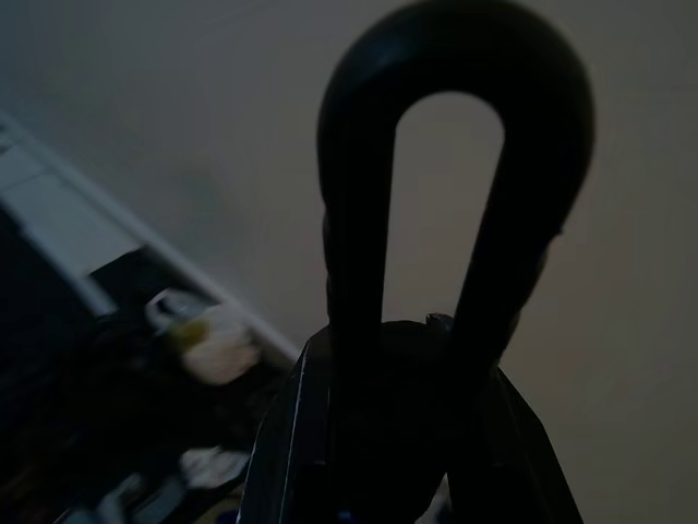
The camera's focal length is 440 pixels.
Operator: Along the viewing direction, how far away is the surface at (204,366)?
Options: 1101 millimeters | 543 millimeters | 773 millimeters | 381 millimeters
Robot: 773 millimeters
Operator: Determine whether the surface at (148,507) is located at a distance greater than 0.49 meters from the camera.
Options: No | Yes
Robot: Yes
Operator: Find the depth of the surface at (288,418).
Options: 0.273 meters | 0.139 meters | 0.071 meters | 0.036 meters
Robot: 0.071 meters
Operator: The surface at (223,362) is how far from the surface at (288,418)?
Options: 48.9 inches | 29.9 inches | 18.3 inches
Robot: 29.9 inches
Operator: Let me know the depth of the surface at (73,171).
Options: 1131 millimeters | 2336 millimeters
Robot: 1131 millimeters
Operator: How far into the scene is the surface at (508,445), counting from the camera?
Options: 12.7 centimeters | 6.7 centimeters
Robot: 6.7 centimeters
